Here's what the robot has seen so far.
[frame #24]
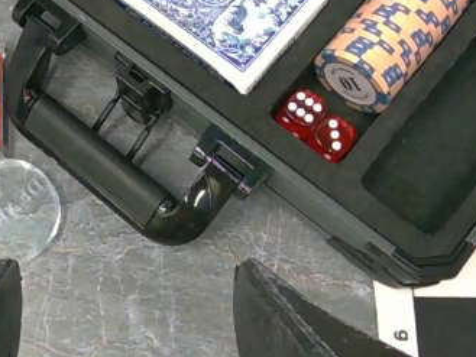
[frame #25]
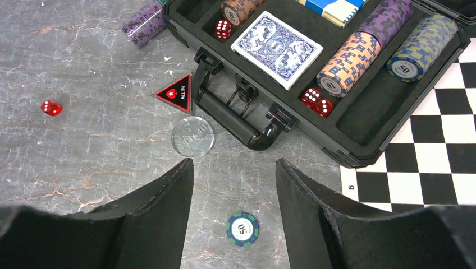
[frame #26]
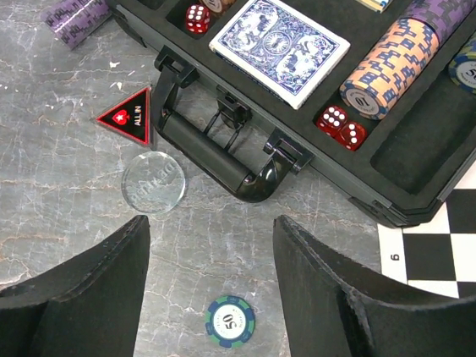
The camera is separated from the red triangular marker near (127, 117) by 34.1 centimetres.
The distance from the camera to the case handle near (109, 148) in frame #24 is 31.9 centimetres.
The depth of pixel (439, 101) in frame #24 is 33.2 centimetres.
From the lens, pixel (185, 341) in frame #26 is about 29.5 centimetres away.
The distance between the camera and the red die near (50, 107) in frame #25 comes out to 35.3 centimetres.
